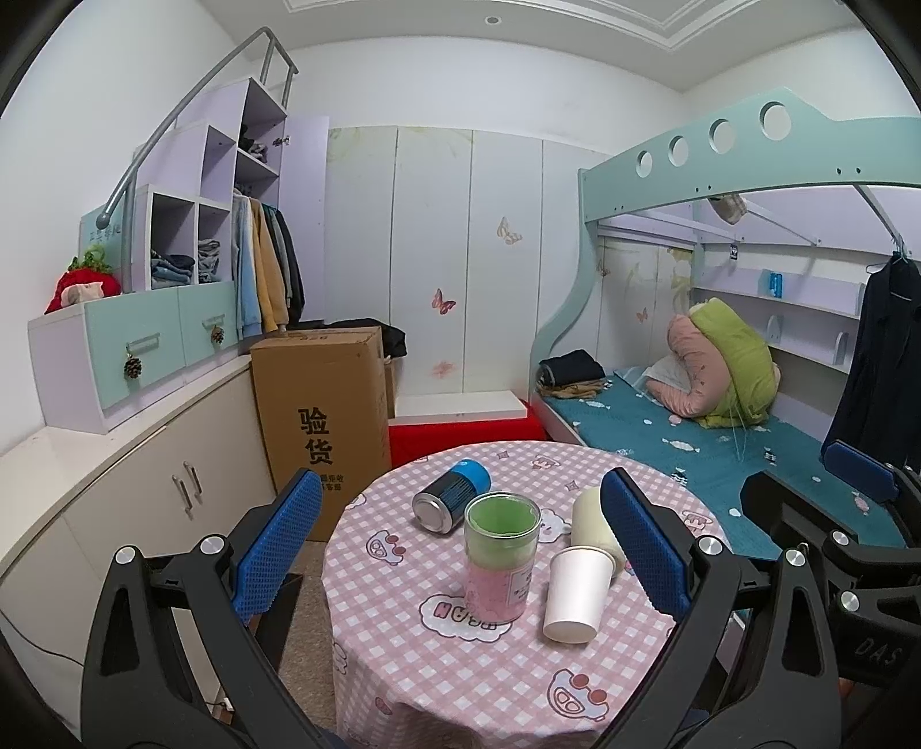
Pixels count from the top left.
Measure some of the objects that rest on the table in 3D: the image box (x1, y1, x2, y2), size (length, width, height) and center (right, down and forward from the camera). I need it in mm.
white paper cup: [543, 546, 615, 644], [78, 62, 65], [112, 222, 279] mm

